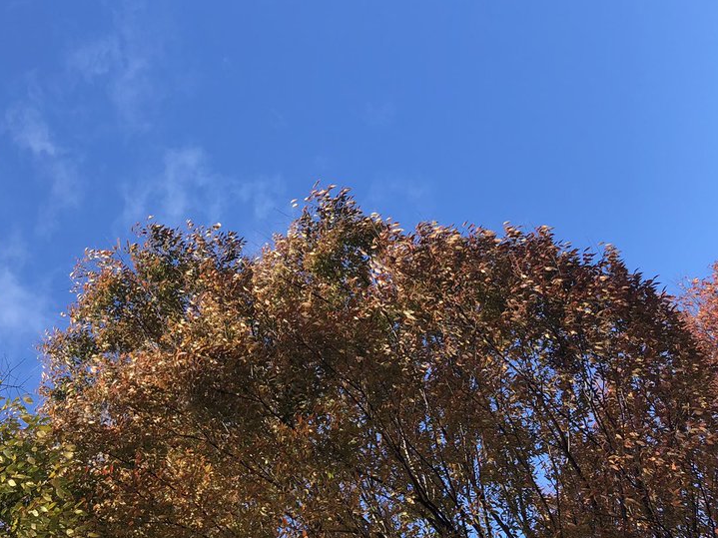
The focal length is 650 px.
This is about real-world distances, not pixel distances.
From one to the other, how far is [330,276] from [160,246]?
16.1 feet

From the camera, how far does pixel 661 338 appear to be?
1031 centimetres

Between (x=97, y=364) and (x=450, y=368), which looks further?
(x=97, y=364)

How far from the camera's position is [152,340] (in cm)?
1509

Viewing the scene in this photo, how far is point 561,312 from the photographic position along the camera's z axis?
10.1 meters

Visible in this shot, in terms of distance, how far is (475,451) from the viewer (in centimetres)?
992

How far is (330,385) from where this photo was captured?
1024cm

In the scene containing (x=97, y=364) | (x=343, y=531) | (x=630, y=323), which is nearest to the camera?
(x=343, y=531)

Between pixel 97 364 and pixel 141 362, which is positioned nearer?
pixel 141 362

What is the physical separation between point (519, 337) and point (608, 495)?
238 centimetres

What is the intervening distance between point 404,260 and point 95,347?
8.96 metres

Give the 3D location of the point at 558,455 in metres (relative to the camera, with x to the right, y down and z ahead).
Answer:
(2.75, 2.63, 9.57)

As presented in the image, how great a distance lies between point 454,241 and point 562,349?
2454mm

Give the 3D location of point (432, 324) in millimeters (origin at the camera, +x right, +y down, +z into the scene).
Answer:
(1129, 896, 10543)

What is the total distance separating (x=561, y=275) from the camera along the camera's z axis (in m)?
10.7

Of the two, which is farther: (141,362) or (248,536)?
(141,362)

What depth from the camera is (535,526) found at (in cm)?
918

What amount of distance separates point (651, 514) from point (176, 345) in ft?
26.2

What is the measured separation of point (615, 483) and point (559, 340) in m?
2.05

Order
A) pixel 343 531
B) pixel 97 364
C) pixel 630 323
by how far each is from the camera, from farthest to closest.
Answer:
1. pixel 97 364
2. pixel 630 323
3. pixel 343 531

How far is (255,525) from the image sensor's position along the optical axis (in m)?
9.01

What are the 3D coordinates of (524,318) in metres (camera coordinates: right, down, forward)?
(2.38, 0.74, 9.93)

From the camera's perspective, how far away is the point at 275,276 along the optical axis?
12.9 meters
